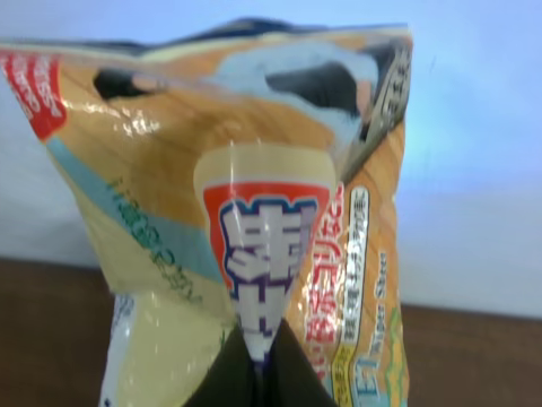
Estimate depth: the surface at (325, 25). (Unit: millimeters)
173 millimeters

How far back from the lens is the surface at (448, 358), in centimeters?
26.3 centimeters

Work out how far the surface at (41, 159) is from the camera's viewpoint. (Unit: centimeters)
26.3 centimeters

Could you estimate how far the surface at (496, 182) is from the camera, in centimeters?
21.1 centimeters

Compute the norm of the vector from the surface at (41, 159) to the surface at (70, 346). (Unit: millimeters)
150 millimeters

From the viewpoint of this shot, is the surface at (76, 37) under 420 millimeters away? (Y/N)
Y

